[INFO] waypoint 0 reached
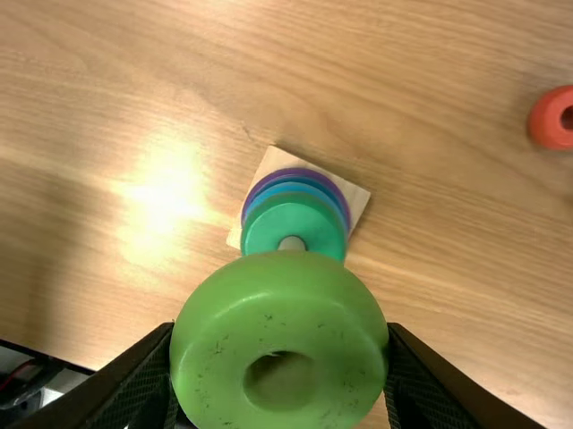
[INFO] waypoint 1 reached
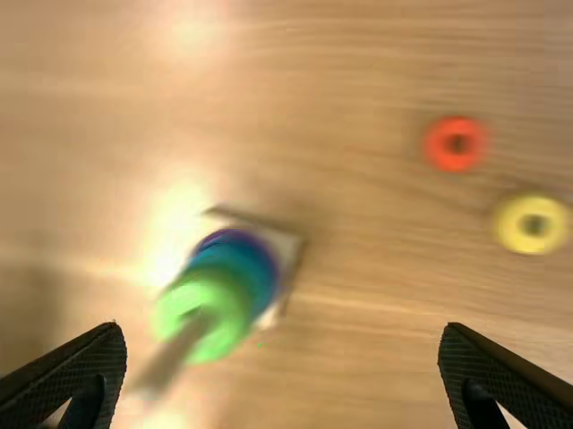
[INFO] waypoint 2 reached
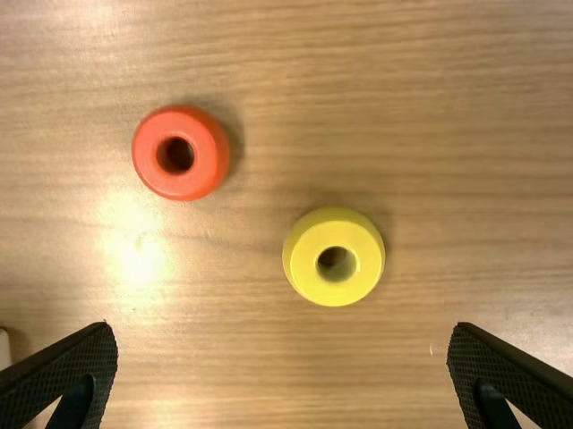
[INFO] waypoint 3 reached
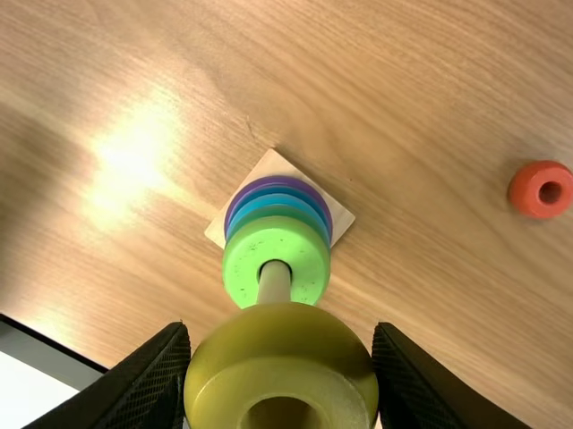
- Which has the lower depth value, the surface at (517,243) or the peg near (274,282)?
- The peg near (274,282).
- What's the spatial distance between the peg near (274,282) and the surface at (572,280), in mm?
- 289 mm.
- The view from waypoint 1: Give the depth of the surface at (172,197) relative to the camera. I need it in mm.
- 311 mm.
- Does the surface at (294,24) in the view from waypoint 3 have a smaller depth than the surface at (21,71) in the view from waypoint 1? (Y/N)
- Y.
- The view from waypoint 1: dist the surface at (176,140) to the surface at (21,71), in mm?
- 155 mm.
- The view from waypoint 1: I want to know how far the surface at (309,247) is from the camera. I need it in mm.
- 305 mm.
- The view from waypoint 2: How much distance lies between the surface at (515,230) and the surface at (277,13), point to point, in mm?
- 159 mm.
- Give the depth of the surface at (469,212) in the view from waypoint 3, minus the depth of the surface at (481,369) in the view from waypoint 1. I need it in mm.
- 202 mm.
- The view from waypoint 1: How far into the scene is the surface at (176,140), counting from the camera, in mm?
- 302 mm.
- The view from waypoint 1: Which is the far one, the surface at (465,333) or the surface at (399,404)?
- The surface at (399,404).
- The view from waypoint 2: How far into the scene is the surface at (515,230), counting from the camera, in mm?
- 177 mm.
